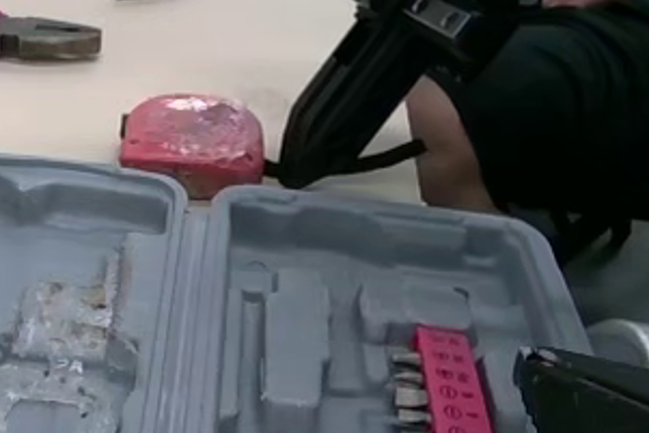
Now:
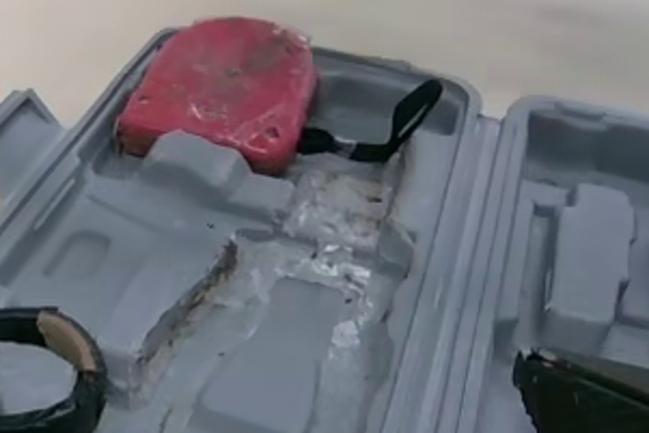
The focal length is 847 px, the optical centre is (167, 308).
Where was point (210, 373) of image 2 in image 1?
out of view
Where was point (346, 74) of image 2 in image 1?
[58, 181]
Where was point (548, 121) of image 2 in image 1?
[248, 210]
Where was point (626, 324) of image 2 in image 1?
[335, 396]
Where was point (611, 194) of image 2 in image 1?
[307, 276]
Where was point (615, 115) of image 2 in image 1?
[304, 198]
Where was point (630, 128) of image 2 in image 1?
[318, 209]
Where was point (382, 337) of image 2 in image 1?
out of view
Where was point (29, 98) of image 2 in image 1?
out of view
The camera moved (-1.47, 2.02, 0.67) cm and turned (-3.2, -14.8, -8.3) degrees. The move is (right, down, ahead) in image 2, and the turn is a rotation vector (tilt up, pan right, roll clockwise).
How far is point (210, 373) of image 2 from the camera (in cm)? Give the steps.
Same point in image 1: out of view, so can't triangulate
Depth ≈ 21.2 cm
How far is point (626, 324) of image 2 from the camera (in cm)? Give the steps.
Same point in image 1: (335, 396)
Lens distortion: too large to triangulate
Depth ≈ 21.9 cm
